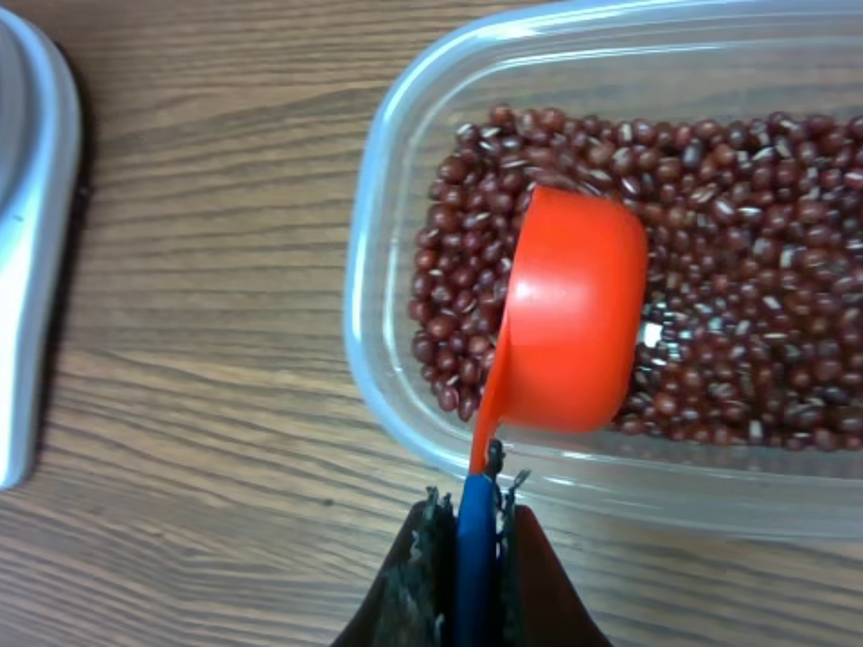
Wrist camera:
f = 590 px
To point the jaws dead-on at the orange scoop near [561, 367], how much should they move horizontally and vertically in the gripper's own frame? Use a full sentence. The sideways and vertical offset from the gripper's axis to the orange scoop near [561, 367] is 0.015 m right and 0.009 m up.
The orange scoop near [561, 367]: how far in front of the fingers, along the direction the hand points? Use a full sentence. Looking down the gripper's axis, the fingertips are behind the orange scoop near [561, 367] by 0.040 m.
